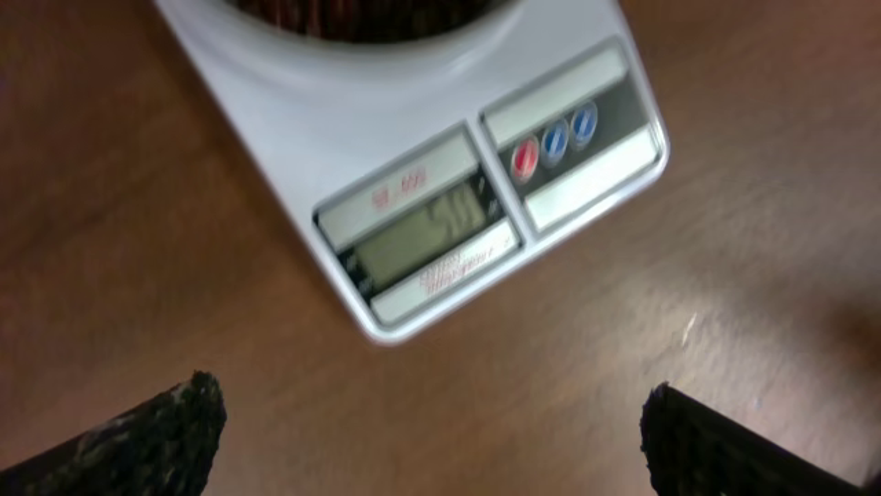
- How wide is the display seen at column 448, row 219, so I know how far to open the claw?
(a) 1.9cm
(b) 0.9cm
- (a)
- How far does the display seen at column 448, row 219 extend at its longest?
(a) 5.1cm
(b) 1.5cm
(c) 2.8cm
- (a)
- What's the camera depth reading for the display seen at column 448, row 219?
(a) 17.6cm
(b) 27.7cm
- (a)
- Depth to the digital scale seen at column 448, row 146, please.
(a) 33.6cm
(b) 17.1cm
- (b)
